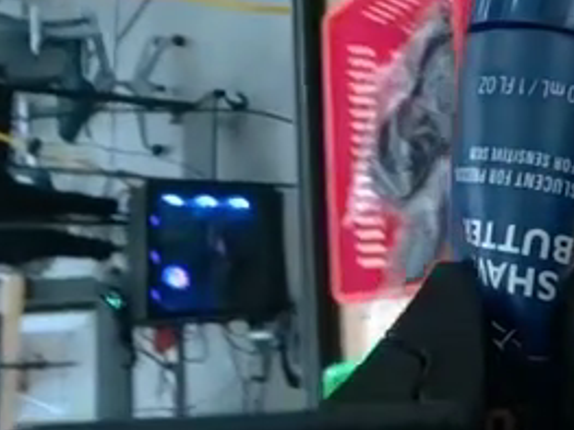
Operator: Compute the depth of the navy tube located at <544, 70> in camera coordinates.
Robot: That's 0.3 feet.
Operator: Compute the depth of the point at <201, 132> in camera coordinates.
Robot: That's 10.8 feet.
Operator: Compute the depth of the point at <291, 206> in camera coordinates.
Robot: That's 9.0 feet.
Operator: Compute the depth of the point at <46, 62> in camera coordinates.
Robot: That's 12.3 feet.
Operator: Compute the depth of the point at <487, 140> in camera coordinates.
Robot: That's 0.3 feet.
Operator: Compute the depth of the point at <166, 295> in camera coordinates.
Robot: That's 8.3 feet.
